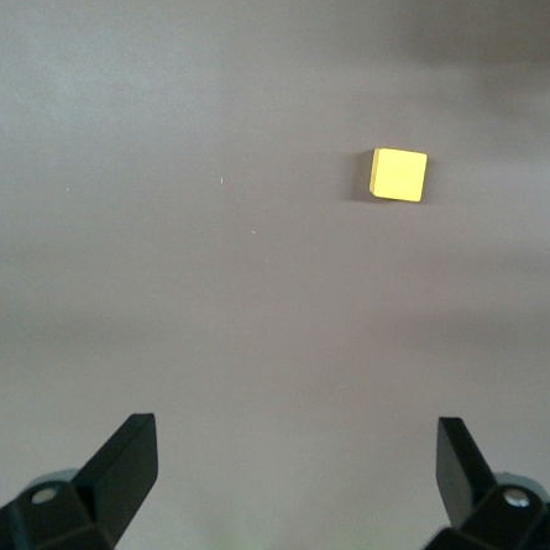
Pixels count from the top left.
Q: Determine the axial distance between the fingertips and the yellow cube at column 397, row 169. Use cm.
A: Approximately 34.2 centimeters.
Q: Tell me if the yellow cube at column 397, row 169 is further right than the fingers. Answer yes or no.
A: Yes.
